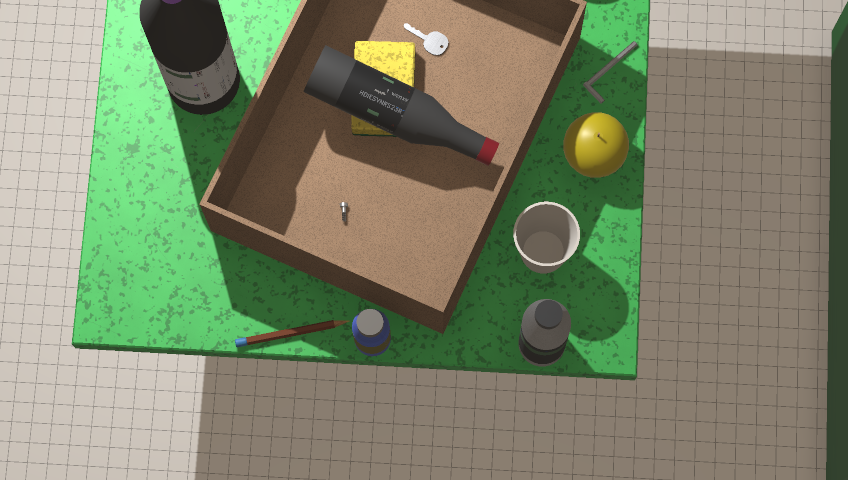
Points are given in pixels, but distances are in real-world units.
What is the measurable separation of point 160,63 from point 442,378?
1020mm

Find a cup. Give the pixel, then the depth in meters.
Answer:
(546,236), 2.437 meters

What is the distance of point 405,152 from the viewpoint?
8.086 feet

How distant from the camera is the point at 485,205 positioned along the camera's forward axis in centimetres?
244.8

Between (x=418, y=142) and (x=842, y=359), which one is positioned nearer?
(x=418, y=142)

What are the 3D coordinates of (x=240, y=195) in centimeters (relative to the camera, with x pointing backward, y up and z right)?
(-245.3, 5.3, -21.7)

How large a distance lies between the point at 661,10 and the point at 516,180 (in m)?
0.987

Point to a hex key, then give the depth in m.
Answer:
(605,70), 2.484 m

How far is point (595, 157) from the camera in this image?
2.397 meters

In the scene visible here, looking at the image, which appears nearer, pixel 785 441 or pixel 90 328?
pixel 90 328

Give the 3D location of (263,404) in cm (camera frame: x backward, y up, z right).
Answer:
(-320.4, -25.4, -24.7)

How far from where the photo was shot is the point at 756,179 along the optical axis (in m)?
3.286

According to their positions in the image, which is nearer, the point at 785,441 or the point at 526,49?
the point at 526,49

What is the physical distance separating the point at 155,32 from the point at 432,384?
1.103 metres

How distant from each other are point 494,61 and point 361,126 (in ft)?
0.603

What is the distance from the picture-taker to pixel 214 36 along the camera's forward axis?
2.276 m

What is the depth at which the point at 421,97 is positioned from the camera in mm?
2395

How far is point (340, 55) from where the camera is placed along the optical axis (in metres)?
2.393

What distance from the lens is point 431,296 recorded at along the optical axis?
242.1 cm
